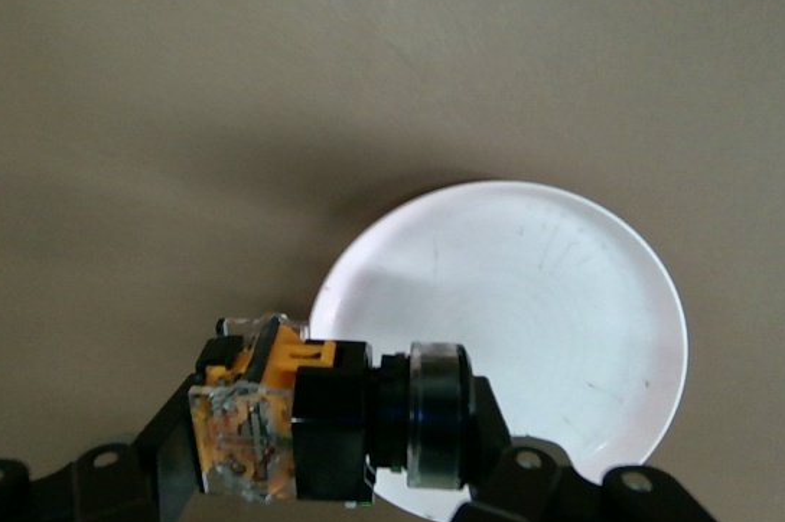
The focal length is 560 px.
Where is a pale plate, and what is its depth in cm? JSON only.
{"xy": [521, 273], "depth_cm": 28.0}
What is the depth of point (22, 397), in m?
0.31
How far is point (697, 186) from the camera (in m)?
0.27
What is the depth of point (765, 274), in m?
0.28
